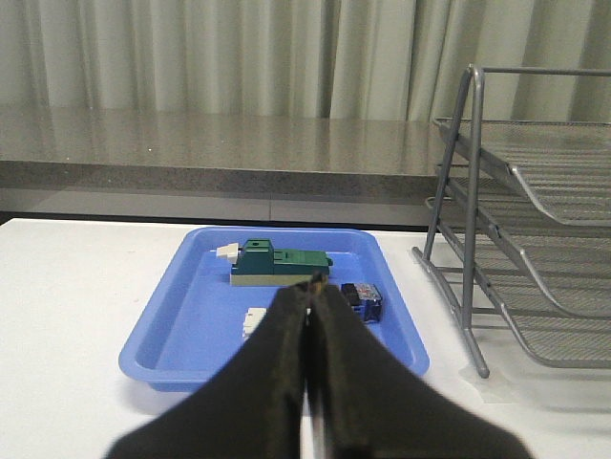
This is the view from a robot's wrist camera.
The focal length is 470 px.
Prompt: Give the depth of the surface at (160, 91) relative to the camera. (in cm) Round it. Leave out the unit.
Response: 128

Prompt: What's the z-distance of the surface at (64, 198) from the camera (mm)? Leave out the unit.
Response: 759

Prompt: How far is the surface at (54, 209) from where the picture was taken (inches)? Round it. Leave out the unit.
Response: 30

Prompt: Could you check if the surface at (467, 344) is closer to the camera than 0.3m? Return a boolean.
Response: False

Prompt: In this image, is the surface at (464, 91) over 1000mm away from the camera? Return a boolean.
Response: False

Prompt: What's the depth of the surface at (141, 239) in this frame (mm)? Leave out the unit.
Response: 697

